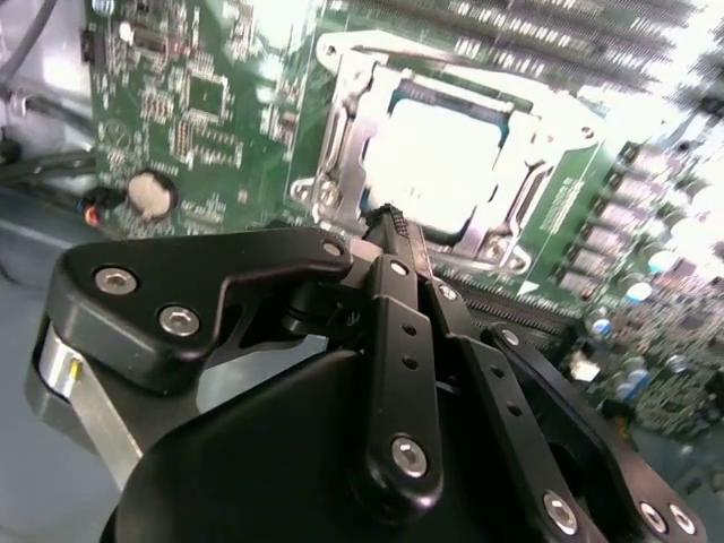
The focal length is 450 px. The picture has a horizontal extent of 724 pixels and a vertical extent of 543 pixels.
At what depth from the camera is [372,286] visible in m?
0.110

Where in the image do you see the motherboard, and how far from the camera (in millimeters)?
(205,102), 179 millimeters

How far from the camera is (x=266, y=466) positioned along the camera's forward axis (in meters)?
0.062

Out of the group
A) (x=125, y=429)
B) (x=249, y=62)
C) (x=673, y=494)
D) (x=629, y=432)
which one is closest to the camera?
(x=125, y=429)

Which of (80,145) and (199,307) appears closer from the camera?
(199,307)

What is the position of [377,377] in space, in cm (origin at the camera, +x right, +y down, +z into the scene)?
(0.3, 1.9, 7.7)

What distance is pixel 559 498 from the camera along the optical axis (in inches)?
2.74

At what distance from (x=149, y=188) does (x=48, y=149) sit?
7.3 centimetres

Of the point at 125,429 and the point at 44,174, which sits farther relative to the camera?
the point at 44,174

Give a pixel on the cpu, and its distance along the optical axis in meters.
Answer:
(453,158), 0.162 meters

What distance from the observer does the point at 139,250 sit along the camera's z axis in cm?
8.3

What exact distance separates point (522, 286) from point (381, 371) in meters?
0.130

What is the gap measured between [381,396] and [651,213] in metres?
0.145

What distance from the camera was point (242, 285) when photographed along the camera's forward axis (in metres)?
0.091

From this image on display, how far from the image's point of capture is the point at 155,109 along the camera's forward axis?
18.4cm

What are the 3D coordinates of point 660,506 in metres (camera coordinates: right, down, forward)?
(0.056, 0.045, 0.083)

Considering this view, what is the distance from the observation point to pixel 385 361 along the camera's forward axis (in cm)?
8.1

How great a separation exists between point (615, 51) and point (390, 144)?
0.254 feet

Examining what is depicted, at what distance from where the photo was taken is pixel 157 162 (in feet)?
0.646
